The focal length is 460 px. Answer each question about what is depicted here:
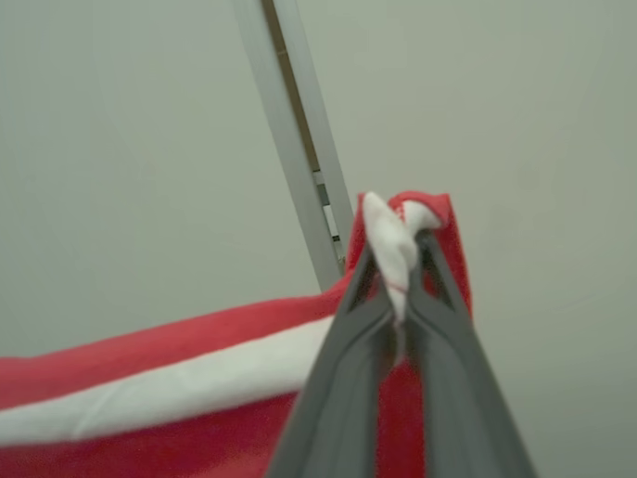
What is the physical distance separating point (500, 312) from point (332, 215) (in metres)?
0.286

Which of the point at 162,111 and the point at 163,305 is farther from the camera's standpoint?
the point at 163,305

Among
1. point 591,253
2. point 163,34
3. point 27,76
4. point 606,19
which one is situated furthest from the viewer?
point 27,76

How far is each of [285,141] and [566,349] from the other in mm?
512

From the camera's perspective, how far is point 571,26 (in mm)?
508

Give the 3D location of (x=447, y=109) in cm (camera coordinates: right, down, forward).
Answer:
(17.2, -17.4, 58.7)

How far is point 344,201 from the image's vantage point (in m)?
0.674

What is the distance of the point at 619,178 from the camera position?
54.4 centimetres

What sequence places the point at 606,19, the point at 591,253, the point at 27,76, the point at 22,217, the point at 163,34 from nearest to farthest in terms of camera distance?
the point at 606,19, the point at 591,253, the point at 163,34, the point at 27,76, the point at 22,217

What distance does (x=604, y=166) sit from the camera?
0.546 meters

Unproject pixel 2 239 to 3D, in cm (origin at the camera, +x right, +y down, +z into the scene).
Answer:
(-56.1, -0.2, 89.7)

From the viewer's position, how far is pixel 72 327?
91.4 cm

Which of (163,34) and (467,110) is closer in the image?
(467,110)

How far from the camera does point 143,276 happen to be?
0.827 metres

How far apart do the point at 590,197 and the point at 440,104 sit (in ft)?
0.772

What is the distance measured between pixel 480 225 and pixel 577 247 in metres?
0.135

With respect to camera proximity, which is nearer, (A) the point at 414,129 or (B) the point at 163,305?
(A) the point at 414,129

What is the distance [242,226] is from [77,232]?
1.003 ft

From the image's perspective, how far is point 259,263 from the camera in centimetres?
75.0

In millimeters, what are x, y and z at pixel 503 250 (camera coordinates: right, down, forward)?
(262, 17, 622)

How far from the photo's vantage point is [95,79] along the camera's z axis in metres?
0.733

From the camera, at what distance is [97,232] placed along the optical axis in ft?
2.707

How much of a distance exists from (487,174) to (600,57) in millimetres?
202
